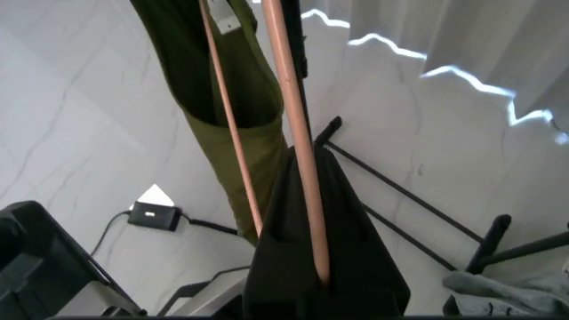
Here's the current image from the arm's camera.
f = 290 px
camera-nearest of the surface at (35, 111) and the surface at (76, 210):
The surface at (76, 210)
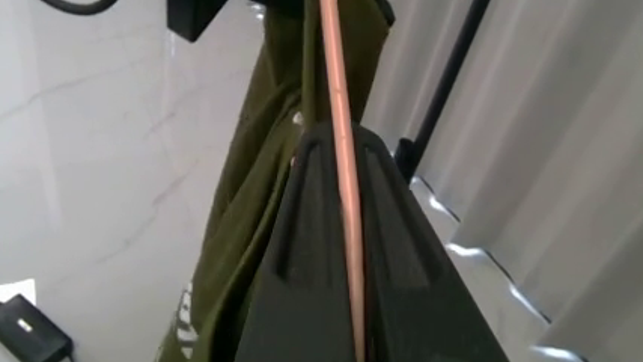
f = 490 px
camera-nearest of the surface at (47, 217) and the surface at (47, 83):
The surface at (47, 217)
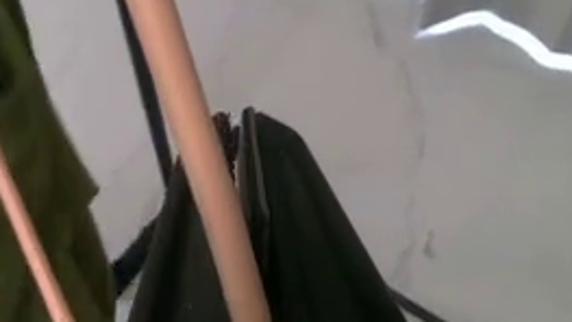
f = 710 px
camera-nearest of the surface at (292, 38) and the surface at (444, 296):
The surface at (444, 296)
